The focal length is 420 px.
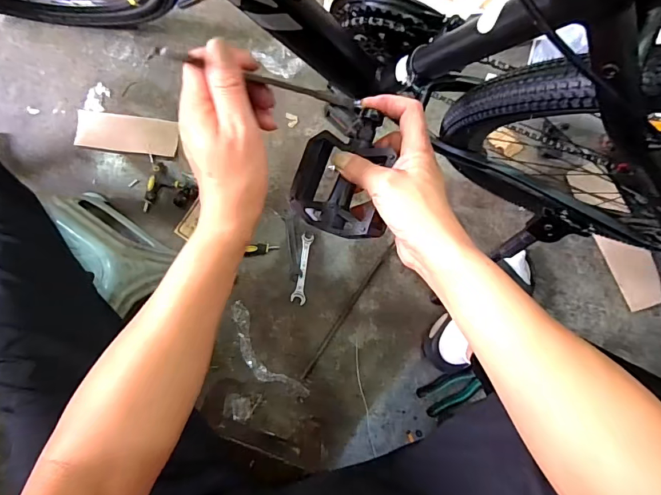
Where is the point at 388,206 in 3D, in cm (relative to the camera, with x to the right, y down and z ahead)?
(4.7, -3.3, 35.1)

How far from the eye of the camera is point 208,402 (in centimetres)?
67.8

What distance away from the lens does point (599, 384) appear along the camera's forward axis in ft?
0.93

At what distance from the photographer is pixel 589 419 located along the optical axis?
0.909 ft

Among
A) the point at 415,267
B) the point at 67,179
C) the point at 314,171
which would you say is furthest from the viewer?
the point at 67,179

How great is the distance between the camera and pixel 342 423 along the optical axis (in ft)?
2.63

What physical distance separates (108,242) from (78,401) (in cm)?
36.1

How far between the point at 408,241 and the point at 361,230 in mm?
51

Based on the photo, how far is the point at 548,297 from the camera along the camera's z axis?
2.824 feet

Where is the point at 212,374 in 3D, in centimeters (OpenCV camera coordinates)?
(-22.8, 24.7, 77.8)

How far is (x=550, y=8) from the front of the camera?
282mm

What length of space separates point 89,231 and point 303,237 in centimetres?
38.0

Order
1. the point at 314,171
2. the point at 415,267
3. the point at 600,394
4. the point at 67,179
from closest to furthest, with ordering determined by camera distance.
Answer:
the point at 600,394 < the point at 415,267 < the point at 314,171 < the point at 67,179

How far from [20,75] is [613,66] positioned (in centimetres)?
102.2

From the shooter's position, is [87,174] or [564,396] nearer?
[564,396]

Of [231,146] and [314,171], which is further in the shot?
[314,171]

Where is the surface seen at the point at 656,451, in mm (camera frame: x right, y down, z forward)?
(199, 126, 263)

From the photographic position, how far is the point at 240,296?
801mm

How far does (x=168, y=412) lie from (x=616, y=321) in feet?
2.92

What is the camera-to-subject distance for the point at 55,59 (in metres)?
0.84

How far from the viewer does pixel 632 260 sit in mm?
862

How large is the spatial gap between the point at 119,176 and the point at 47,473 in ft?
2.20

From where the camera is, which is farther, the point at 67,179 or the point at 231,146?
the point at 67,179
